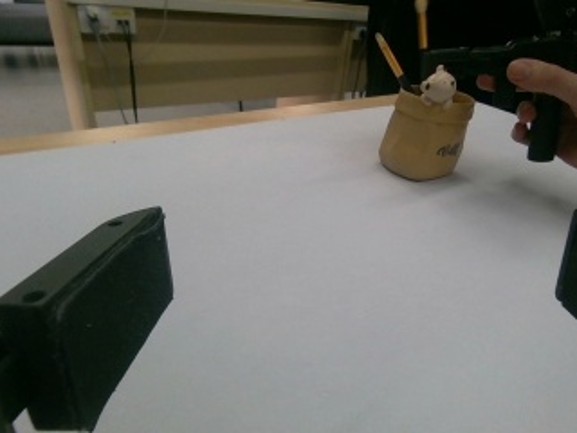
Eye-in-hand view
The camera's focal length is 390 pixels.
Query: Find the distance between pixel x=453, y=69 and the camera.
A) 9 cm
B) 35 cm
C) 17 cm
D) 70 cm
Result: B
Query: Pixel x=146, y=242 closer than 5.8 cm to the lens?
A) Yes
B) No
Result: B
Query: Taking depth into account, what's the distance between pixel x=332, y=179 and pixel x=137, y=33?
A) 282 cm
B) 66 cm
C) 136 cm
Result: C
